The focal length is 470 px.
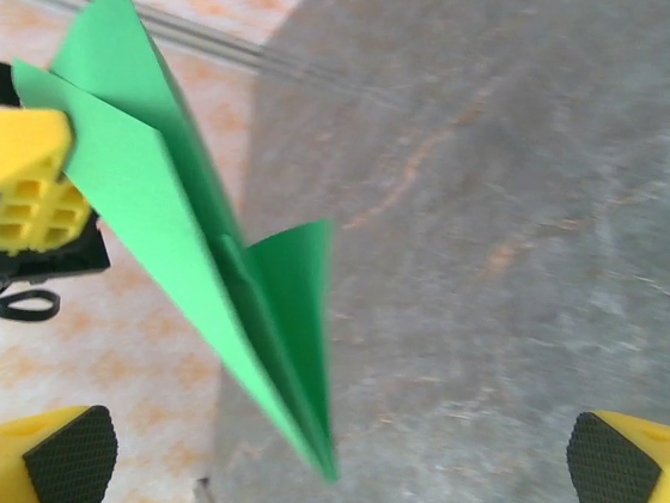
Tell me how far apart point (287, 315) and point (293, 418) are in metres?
0.034

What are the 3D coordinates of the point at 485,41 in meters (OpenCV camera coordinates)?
(0.094, -0.132, 0.291)

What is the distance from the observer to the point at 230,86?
0.810m

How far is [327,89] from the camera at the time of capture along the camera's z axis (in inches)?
19.64

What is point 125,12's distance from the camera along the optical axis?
16.5 centimetres

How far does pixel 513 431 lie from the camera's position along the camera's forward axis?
9.24 inches

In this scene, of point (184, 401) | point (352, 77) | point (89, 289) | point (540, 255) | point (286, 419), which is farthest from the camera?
point (184, 401)

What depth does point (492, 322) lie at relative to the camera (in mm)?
257

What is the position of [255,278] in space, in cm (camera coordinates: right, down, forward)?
(-2.7, 0.9, 16.1)

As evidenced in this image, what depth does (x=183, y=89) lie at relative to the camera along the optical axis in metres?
0.776

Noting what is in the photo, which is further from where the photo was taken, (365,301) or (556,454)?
(365,301)

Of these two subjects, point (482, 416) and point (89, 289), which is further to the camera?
point (89, 289)

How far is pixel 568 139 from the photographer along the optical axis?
0.747 feet

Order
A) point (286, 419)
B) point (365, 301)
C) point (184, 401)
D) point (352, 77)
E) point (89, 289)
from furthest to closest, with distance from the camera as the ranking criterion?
point (184, 401) → point (89, 289) → point (352, 77) → point (365, 301) → point (286, 419)

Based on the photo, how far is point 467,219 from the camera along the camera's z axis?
28.5cm

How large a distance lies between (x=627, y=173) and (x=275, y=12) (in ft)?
2.044

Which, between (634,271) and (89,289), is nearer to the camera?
(634,271)

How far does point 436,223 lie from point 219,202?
0.607 feet

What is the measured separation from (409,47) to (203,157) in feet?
0.859

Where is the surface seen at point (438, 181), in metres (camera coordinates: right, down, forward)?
(0.070, -0.047, 0.314)

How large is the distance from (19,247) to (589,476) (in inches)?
8.68

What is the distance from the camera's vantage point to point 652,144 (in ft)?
0.628
